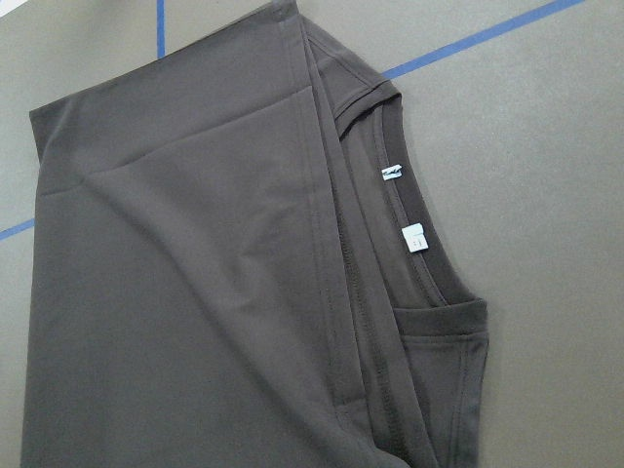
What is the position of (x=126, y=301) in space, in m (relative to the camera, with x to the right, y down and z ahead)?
(-0.157, 0.058, 0.378)

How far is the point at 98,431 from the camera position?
1.126 ft

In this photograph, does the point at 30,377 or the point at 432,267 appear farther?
the point at 30,377

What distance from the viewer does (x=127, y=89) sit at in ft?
1.597

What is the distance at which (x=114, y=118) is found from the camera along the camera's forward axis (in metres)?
0.477

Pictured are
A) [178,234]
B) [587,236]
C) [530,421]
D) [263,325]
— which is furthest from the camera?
[178,234]

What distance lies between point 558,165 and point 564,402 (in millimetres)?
142

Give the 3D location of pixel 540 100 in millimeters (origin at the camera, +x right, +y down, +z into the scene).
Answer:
(153, -89, 304)

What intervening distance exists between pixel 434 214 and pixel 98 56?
452 millimetres

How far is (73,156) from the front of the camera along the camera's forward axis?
0.479 meters

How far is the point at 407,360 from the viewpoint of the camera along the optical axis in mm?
276

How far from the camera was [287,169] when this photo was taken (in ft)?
1.194

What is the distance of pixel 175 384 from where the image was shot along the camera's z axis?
1.088ft

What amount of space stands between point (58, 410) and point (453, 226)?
341mm

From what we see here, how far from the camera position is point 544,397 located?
0.797ft

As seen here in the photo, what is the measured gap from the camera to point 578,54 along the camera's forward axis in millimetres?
305

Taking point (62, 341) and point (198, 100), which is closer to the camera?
point (62, 341)

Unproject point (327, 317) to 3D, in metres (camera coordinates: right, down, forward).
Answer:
(0.009, 0.057, 0.305)

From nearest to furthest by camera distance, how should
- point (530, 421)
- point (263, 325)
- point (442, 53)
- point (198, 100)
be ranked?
point (530, 421)
point (263, 325)
point (442, 53)
point (198, 100)

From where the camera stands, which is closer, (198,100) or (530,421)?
(530,421)

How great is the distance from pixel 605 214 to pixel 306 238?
0.624 ft

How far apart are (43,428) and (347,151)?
1.089 feet

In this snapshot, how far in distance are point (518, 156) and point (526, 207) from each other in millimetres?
37
